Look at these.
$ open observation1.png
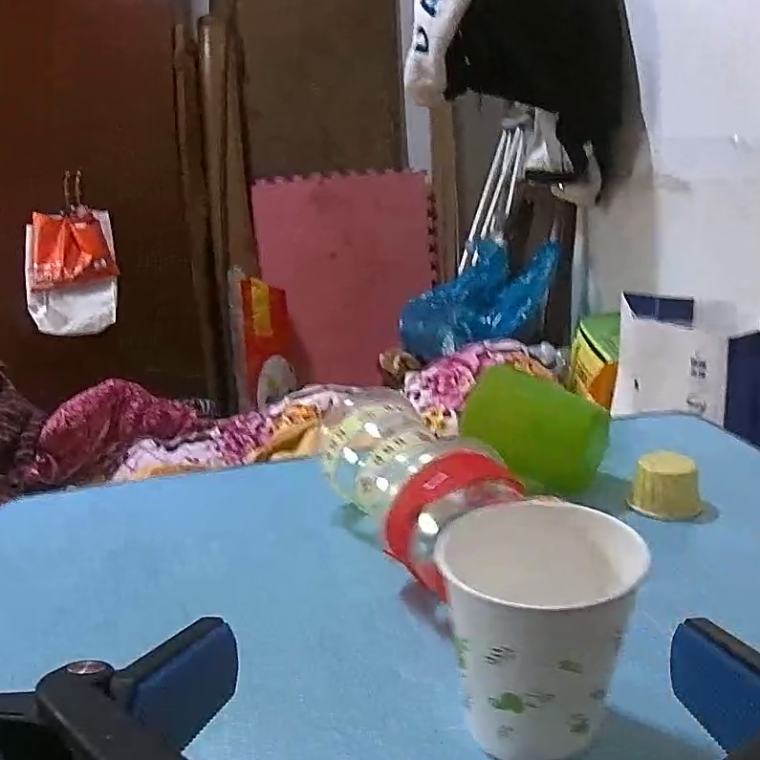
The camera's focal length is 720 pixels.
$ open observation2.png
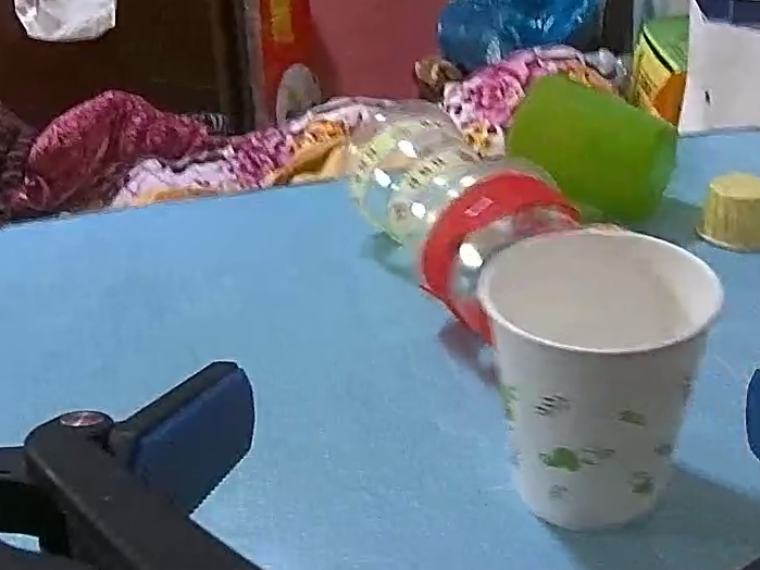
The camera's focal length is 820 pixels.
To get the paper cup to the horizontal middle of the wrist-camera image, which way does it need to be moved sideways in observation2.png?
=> Left
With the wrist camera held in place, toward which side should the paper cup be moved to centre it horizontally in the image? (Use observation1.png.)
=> Left
